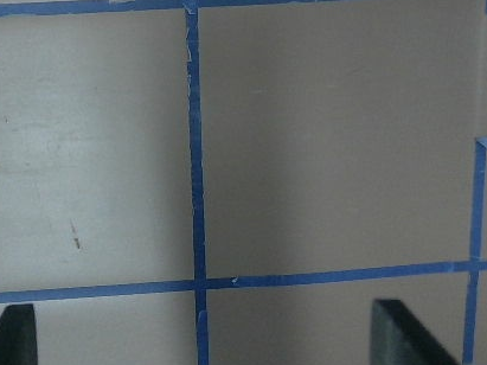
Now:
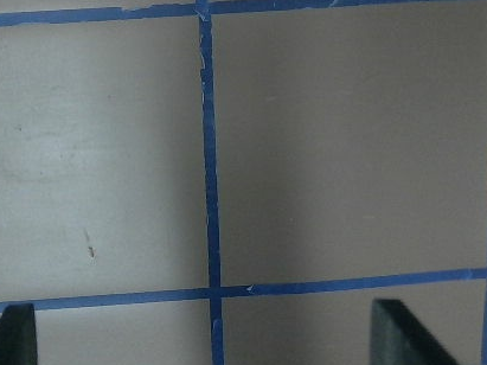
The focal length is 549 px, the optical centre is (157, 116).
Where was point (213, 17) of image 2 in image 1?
[200, 10]
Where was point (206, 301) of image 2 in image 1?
[192, 293]
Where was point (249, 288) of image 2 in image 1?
[234, 280]
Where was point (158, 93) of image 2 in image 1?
[144, 85]
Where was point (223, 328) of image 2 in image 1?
[208, 320]
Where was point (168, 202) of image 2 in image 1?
[154, 194]
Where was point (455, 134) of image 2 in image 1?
[438, 128]
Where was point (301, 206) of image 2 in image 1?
[286, 199]
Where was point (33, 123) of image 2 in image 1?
[20, 115]
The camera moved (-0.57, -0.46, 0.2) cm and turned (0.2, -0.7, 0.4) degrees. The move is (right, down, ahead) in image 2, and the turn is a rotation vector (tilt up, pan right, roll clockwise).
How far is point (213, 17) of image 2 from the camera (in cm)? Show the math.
Match in image 1: (200, 10)
Lens distortion: small
Corrected for the turn = (200, 10) rotated by (-0.2, 0.7, -0.4) degrees = (206, 12)
Shift in x = 206 - 213 = -7 px, too small to triangulate
Estimated depth ≈ 43.3 cm
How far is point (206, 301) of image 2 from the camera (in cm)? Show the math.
Match in image 1: (192, 293)
Lens distortion: small
Corrected for the turn = (192, 293) rotated by (-0.2, 0.7, -0.4) degrees = (200, 295)
Shift in x = 200 - 206 = -6 px, too small to triangulate
Estimated depth ≈ 47.5 cm
